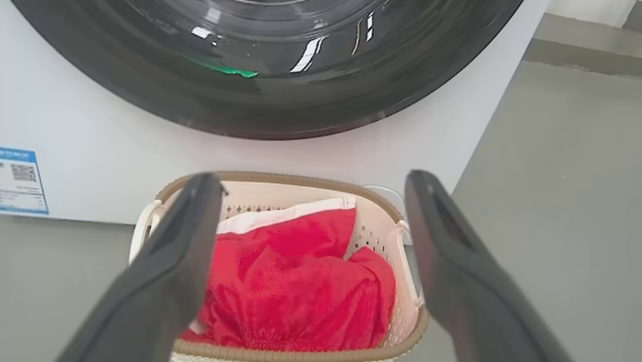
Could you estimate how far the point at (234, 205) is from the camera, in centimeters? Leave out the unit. 59.1
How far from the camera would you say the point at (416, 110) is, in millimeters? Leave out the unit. 531
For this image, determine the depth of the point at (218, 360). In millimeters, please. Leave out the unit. 456
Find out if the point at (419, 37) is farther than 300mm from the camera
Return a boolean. True
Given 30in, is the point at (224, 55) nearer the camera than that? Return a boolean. True
